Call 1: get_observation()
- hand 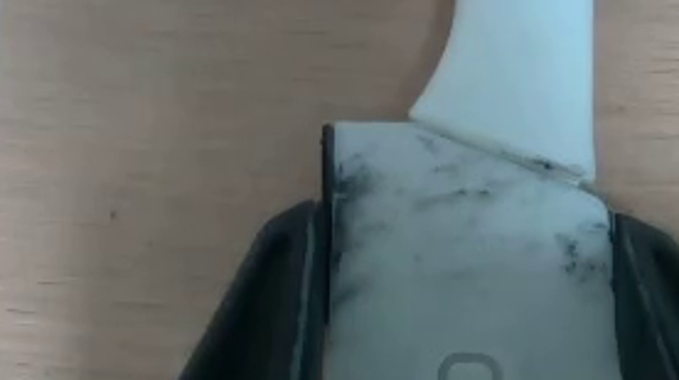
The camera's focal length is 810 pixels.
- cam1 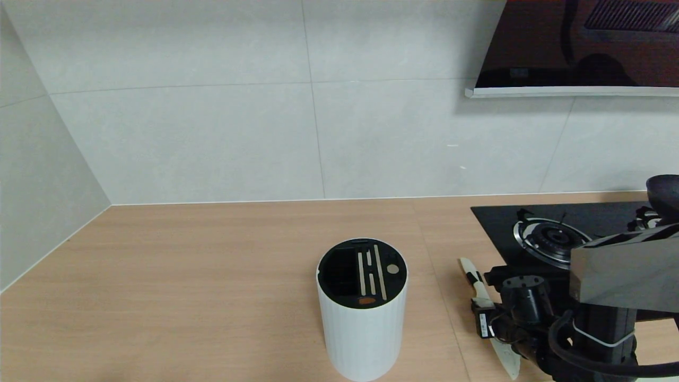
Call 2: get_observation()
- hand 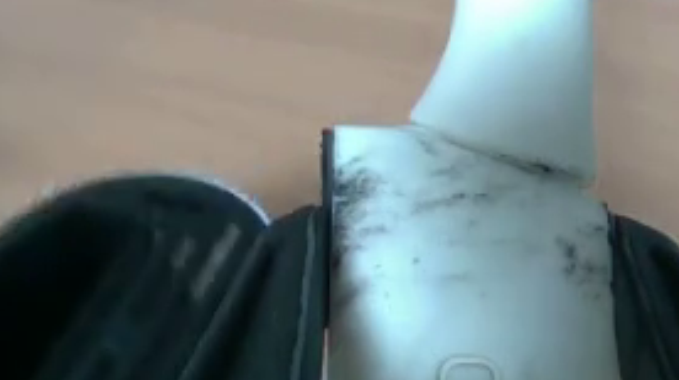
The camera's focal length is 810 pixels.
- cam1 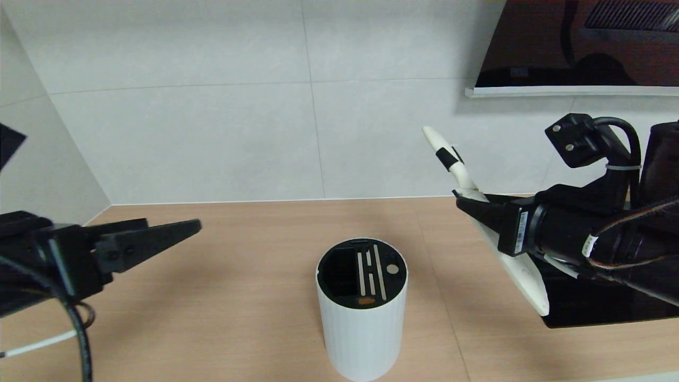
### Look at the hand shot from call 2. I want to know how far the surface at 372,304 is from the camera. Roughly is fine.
113 mm

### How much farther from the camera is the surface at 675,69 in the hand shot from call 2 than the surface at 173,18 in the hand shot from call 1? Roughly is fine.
451 mm

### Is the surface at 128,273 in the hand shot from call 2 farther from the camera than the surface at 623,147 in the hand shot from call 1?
Yes

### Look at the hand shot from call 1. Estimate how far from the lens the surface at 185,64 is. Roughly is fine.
137 mm

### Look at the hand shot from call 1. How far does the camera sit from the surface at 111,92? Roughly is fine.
137 mm

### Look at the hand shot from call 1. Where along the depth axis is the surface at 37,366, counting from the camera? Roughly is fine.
123 mm

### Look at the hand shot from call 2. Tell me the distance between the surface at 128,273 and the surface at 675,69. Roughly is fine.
445 mm

